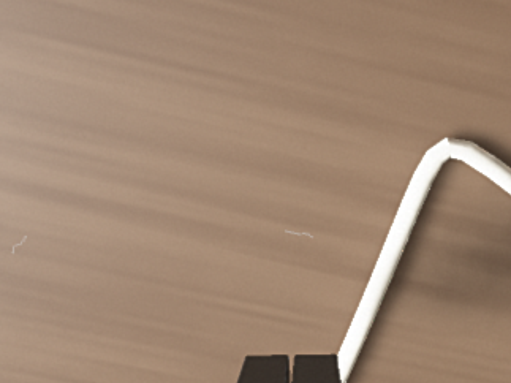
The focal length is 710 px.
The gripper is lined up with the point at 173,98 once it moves 2.7 centimeters left and 5.2 centimeters up.
